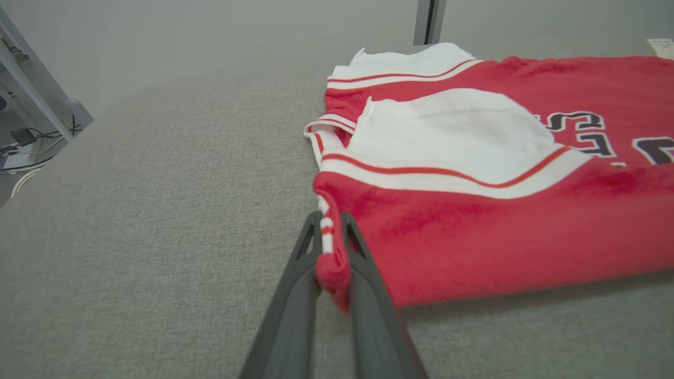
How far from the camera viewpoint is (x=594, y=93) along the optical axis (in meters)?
0.204

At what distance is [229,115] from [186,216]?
4.84 inches

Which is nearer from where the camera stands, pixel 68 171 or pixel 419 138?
pixel 419 138

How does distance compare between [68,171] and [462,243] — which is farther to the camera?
[68,171]

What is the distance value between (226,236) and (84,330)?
0.268 ft

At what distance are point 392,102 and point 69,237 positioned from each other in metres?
0.250

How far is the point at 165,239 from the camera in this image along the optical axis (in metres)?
0.152

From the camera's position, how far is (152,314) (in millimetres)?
125

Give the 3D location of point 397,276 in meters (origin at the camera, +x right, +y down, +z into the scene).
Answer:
(0.028, 0.034, 0.117)

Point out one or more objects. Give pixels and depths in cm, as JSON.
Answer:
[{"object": "garment", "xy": [526, 226], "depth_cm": 12.4}]

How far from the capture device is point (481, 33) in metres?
0.628

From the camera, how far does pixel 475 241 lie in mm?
123

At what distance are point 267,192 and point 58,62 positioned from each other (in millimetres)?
874

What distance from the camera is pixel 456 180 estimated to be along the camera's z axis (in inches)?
5.44

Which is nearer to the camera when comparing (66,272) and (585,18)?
(66,272)

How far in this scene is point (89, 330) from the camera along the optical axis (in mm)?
122

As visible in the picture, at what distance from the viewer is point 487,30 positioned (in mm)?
623

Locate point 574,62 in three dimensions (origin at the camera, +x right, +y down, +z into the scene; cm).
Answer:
(22.8, -13.4, 23.2)
